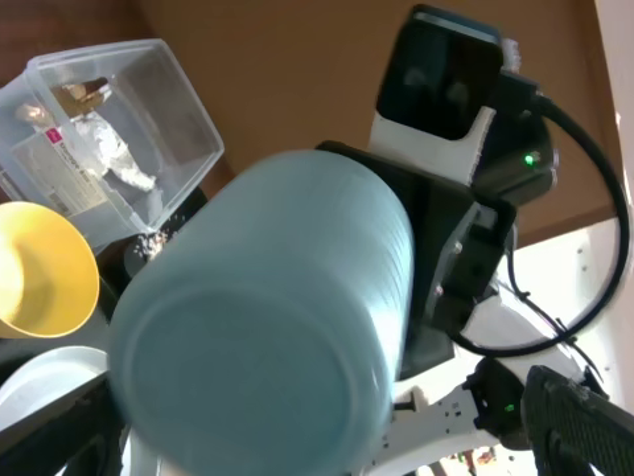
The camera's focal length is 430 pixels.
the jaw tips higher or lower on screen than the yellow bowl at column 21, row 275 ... lower
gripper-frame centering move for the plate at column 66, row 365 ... 24.4 centimeters to the left, then 20.6 centimeters down
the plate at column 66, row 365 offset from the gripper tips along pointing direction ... 23.1 centimeters
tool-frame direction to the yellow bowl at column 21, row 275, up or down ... down
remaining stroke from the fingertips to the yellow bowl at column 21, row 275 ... 26.6 centimeters
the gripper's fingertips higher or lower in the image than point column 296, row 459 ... higher
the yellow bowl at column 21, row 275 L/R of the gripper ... left
